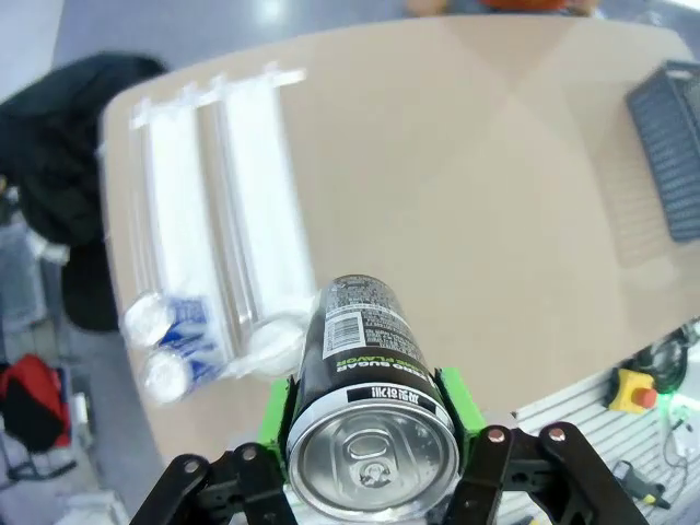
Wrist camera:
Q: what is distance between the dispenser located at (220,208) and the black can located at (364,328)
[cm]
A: Around 39.5 centimeters, point to point.
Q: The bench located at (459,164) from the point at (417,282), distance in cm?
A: About 17.2 centimeters.
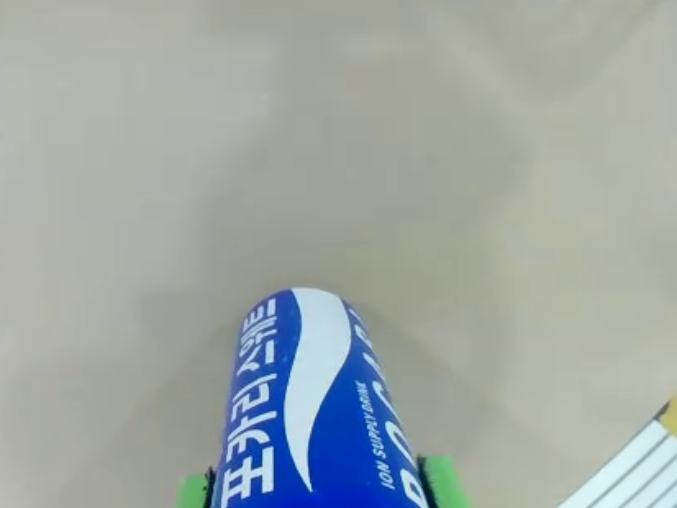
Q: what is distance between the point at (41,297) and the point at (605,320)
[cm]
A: Around 25.6 centimeters, point to point.
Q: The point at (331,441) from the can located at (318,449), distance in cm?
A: About 0.4 centimeters.
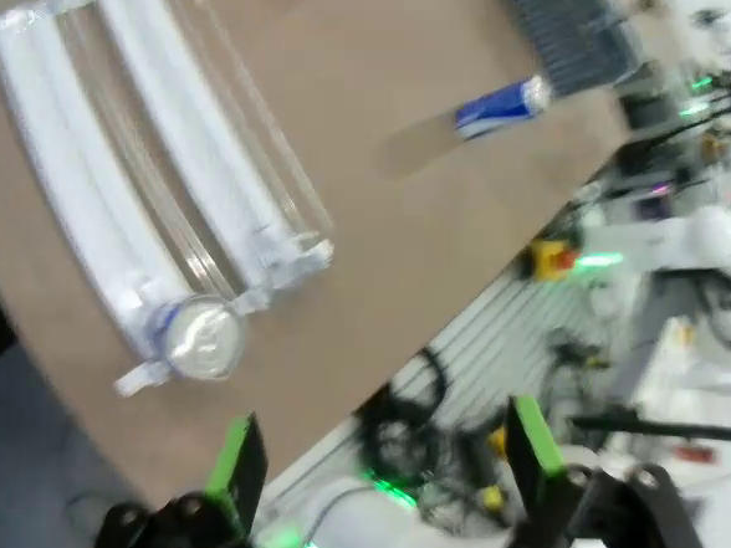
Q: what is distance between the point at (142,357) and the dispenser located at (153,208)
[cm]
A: Around 13.2 centimeters, point to point.
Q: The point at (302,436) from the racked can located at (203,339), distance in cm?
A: About 22.0 centimeters.
